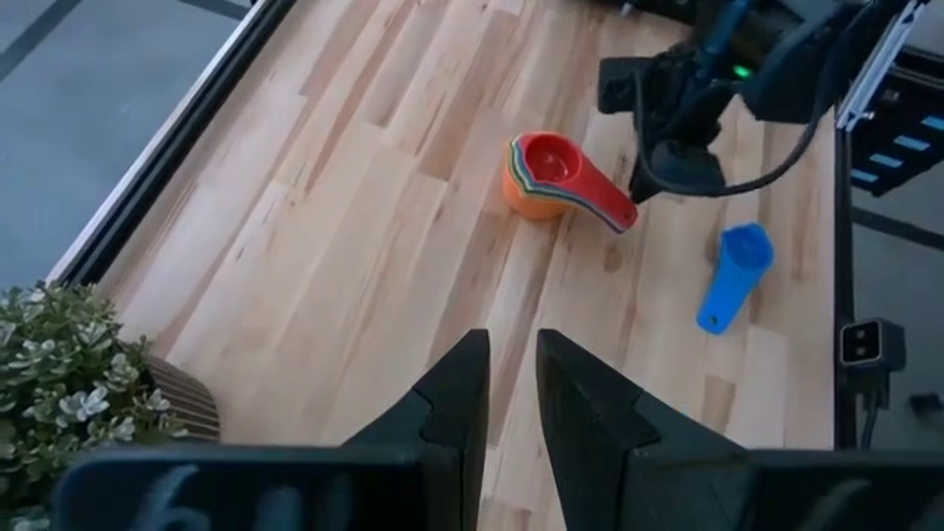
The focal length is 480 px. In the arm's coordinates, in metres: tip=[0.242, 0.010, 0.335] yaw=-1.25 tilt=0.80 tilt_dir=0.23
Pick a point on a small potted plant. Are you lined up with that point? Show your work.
Small potted plant: at (74, 368)
Where the gripper would land, going straight down: (451, 461)
Gap right in the picture: about -0.208 m
Gap up in the picture: about 0.032 m
Picture right, in the arm's axes = (cos(yaw), sin(yaw)) = (cos(-1.25), sin(-1.25)) = (0.315, -0.949)
Picture up, in the arm's axes = (-sin(yaw), cos(yaw)) = (0.949, 0.315)
Move = gap right * picture right + gap up * picture up = -0.208 * (0.315, -0.949) + 0.032 * (0.949, 0.315) = (-0.035, 0.207) m
Goal = tip + move = (0.242, 0.010) + (-0.035, 0.207) = (0.207, 0.217) m
Length of the move = sqrt((-0.035)^2 + 0.207^2) = 0.210 m
Lined up (within 0.02 m)? 0.210 >= 0.02, so no
